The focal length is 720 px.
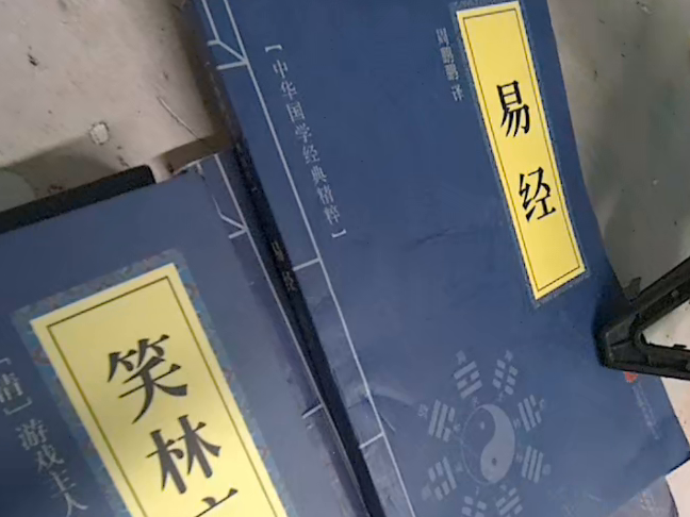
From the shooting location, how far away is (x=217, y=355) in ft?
0.566

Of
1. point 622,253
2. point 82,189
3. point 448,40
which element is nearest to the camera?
point 82,189

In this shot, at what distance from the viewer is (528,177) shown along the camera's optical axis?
237 millimetres

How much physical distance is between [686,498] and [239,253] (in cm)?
25.8

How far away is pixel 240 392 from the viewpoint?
0.174m

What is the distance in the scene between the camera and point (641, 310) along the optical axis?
0.784 feet

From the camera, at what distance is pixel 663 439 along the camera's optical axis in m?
0.257

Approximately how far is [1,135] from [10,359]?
53 mm

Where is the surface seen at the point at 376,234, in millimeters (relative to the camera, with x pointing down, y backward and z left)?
(-5, -205, -10)

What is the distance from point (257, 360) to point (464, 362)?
0.223 feet

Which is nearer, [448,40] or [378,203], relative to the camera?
[378,203]

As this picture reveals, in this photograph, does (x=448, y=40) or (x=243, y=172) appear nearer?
(x=243, y=172)

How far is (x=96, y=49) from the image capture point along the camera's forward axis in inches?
7.76

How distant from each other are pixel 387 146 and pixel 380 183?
1.1 cm

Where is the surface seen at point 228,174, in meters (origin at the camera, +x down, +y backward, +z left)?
(-0.018, -0.195, 0.027)

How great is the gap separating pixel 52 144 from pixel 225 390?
0.221 feet

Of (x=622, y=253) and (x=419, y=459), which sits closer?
(x=419, y=459)

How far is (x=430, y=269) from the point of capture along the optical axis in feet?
0.697

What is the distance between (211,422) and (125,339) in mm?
25

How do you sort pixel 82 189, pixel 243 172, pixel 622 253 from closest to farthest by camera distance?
pixel 82 189
pixel 243 172
pixel 622 253

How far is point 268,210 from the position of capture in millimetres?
192

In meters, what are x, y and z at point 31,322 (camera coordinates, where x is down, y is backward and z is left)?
(0.013, -0.156, 0.060)

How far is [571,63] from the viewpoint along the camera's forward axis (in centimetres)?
30.4
